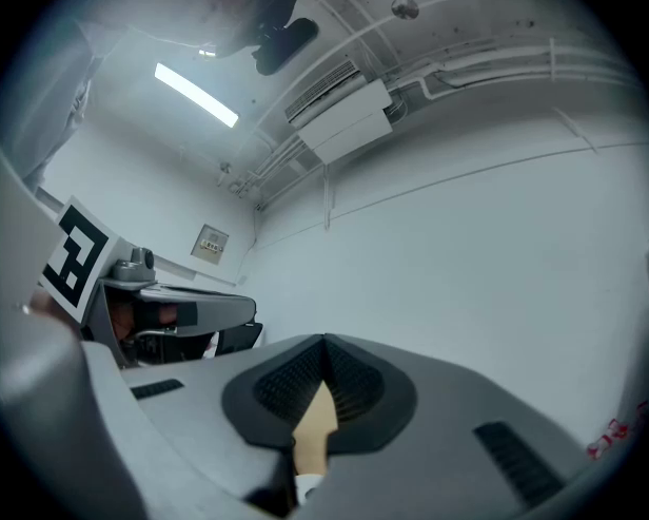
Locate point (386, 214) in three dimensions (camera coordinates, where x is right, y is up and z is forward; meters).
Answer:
(0.448, 0.329, 1.090)

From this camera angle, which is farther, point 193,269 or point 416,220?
point 193,269

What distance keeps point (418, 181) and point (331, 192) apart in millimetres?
902

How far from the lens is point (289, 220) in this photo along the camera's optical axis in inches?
78.19

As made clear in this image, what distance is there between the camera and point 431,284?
0.745 meters

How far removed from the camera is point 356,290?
1031 mm

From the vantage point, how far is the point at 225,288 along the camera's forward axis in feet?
6.964

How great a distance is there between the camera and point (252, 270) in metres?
2.183

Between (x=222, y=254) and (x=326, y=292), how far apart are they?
181.3cm

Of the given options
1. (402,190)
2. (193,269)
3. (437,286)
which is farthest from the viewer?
(193,269)

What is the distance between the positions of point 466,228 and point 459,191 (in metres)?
0.273

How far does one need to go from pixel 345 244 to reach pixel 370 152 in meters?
1.103

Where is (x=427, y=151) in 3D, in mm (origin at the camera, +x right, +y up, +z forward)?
(842, 891, 1019)

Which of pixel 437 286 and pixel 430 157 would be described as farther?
pixel 430 157

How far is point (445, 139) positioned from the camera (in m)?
0.930

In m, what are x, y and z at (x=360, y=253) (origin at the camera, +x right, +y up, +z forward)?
(0.259, 0.045, 1.115)

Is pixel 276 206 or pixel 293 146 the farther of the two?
pixel 276 206

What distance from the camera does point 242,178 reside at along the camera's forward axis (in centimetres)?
211.3

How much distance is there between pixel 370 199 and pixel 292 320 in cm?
120.6

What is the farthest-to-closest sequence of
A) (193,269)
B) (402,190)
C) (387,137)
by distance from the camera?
1. (193,269)
2. (387,137)
3. (402,190)

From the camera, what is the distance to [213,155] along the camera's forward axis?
1735mm

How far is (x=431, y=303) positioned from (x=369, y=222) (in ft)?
2.339

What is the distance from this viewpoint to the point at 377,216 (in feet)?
3.717
